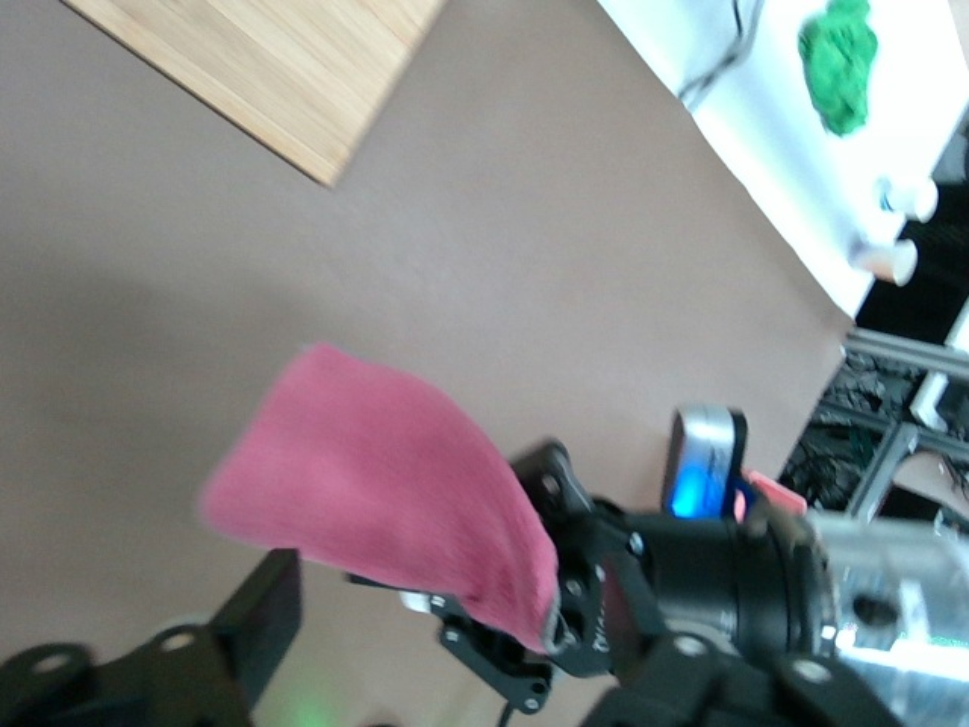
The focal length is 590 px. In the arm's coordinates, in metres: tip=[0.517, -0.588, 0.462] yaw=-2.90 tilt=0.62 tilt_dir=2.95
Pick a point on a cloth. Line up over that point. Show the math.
Cloth: pixel (379, 485)
Going straight down, the gripper lands at: (405, 538)
Gap right in the picture ≈ -0.002 m
Gap up in the picture ≈ 0.013 m
Picture right, in the arm's axes = (cos(yaw), sin(yaw)) = (cos(-2.90), sin(-2.90)) = (-0.971, -0.239)
Picture up, in the arm's axes = (-sin(yaw), cos(yaw)) = (0.239, -0.971)
Move = gap right × picture right + gap up × picture up = -0.002 × (-0.971, -0.239) + 0.013 × (0.239, -0.971) = (0.005, -0.012) m
Goal = tip + move = (0.517, -0.588) + (0.005, -0.012) = (0.522, -0.600) m
Distance to move = √(0.005² + (-0.012)²) = 0.013 m
Lined up already (within 0.02 m)? 0.013 < 0.02, so yes
